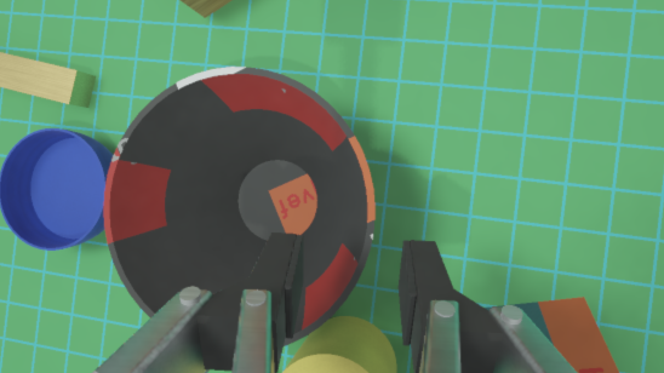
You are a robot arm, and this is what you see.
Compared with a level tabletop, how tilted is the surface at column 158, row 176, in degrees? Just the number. 61
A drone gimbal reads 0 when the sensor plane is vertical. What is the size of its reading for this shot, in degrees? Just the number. 79
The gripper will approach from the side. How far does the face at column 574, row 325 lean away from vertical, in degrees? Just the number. 38
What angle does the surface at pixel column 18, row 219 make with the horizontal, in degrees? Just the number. 85
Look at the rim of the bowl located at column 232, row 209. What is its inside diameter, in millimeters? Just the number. 99
